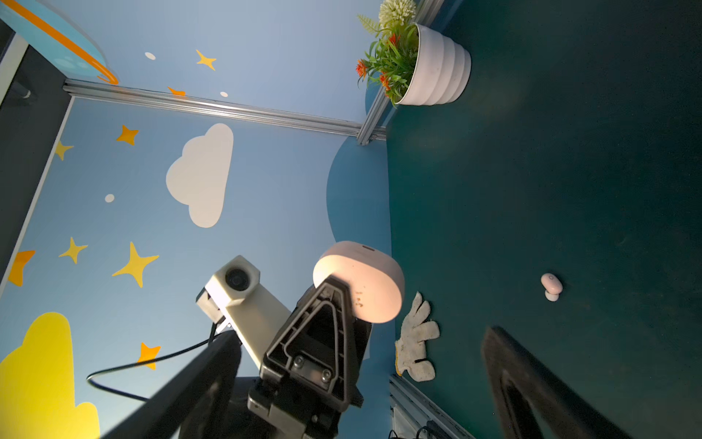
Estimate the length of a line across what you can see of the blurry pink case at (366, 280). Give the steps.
True span ≈ 5.4 cm
Edge pixels: (326, 252), (401, 306)
Apparent span = √((401 - 326)² + (306 - 252)²) = 92 px
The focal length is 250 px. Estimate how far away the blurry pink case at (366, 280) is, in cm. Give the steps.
Distance = focal length · true span / apparent span = 250 · 5.4 / 92 = 14.7 cm
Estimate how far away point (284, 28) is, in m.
0.550
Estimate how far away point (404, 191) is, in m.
0.694
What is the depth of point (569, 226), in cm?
27.1
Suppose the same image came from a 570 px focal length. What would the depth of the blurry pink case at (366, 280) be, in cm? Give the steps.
Distance = focal length · true span / apparent span = 570 · 5.4 / 92 = 33.5 cm
